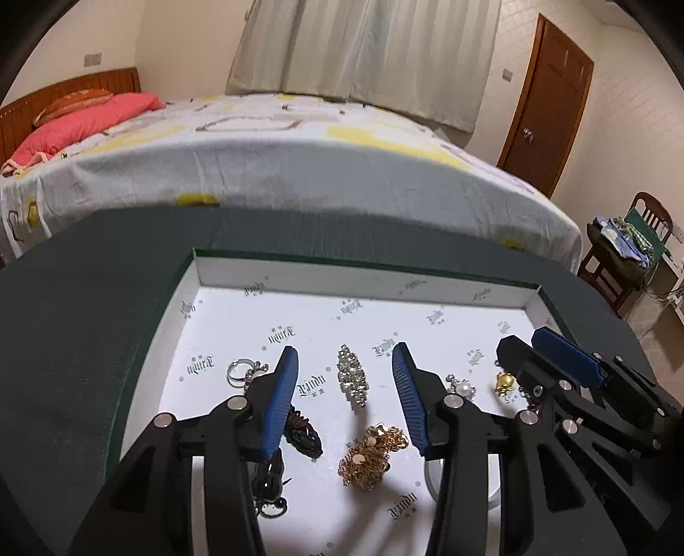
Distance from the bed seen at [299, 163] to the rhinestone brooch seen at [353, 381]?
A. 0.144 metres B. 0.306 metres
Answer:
B
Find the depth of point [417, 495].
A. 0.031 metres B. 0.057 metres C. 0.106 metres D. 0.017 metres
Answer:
C
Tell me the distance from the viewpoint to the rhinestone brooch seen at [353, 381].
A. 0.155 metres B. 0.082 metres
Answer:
A
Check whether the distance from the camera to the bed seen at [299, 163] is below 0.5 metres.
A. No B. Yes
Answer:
B
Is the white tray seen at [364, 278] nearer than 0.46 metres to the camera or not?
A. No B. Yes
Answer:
B
